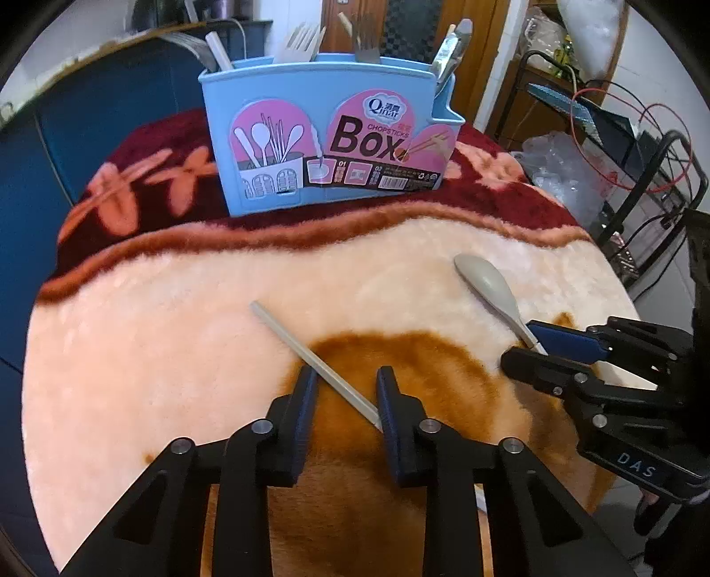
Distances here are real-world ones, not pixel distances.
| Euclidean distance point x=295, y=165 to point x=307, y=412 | 0.15 metres. |
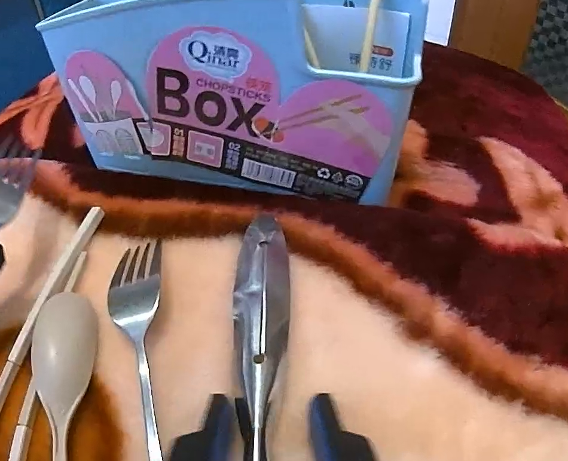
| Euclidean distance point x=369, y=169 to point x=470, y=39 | 1.28 metres. |
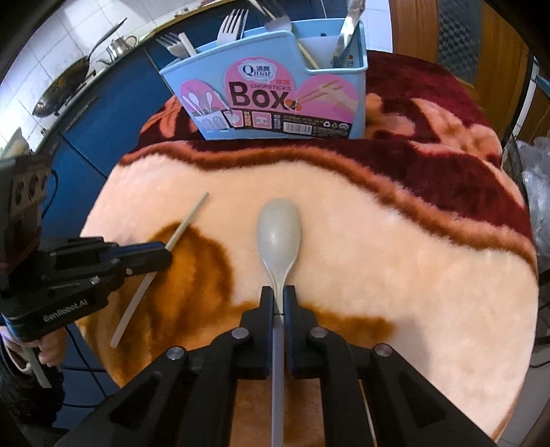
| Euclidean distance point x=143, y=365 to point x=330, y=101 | 0.27 metres. |
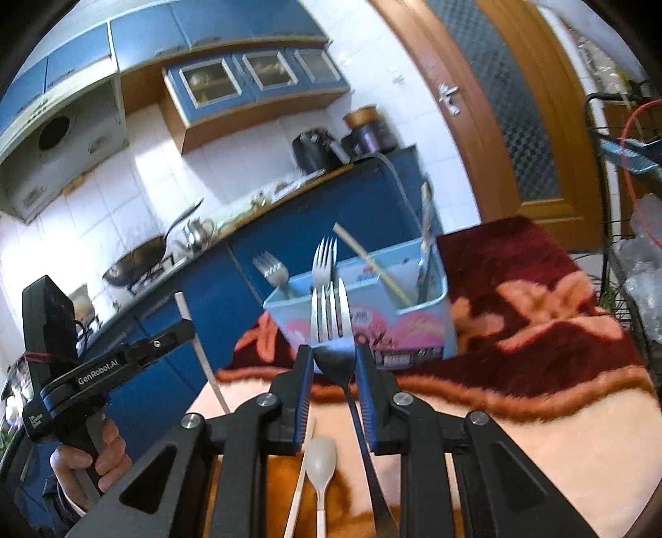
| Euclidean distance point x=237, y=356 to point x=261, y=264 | 0.21 metres. |
